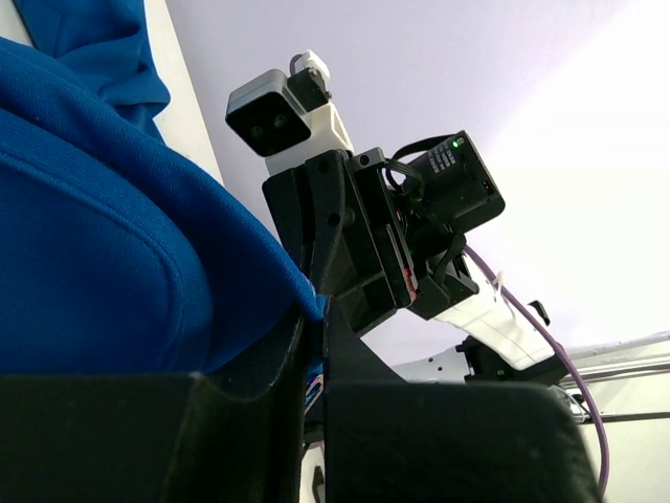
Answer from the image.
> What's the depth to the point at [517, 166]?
Approx. 72.8 centimetres.
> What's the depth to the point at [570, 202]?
Approx. 75.6 centimetres.
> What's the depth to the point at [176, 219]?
Approx. 11.8 centimetres.
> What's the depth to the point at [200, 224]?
Approx. 12.0 centimetres.
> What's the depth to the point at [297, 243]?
Approx. 21.7 centimetres.
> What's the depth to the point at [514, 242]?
Approx. 79.4 centimetres.
